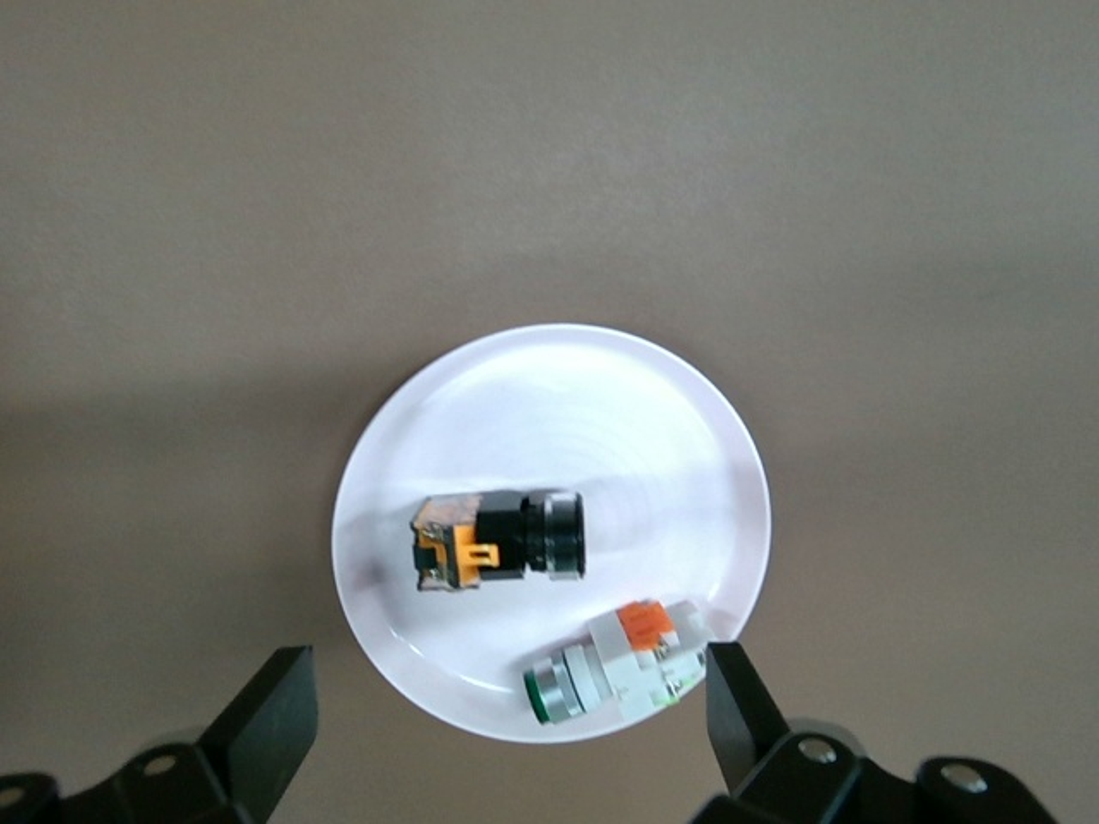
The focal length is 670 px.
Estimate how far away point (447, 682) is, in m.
0.291
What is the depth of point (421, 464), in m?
0.278
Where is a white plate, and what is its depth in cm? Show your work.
Pixel: (589, 411)
Endpoints: (378, 668), (715, 390)
Span in the image = √((715 - 378)² + (668 - 390)²) = 437 px
Real span ≈ 18.3 cm
Depth = focal length · real span / span in the image = 670 · 18.3 / 437 = 28.1 cm
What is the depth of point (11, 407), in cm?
25.9
